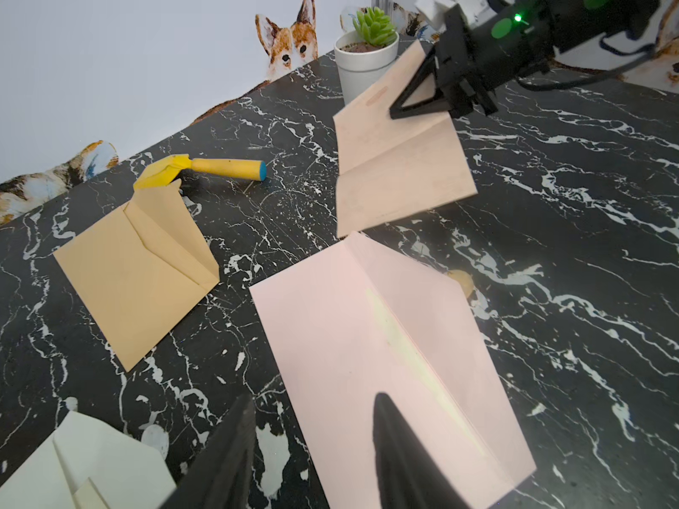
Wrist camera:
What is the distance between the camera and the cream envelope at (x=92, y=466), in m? 0.202 metres, roughly.
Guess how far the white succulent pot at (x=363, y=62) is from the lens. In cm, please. The depth is 38.4 centimetres.
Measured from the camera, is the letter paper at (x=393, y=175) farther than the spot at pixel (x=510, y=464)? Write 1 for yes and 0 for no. 1
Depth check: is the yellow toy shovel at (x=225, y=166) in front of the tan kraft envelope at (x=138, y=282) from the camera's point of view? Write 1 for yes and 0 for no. 0
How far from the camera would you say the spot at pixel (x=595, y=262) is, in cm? The spot at pixel (x=595, y=262) sits about 27.9 centimetres away.
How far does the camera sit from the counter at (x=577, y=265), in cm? About 27.8 centimetres from the camera.
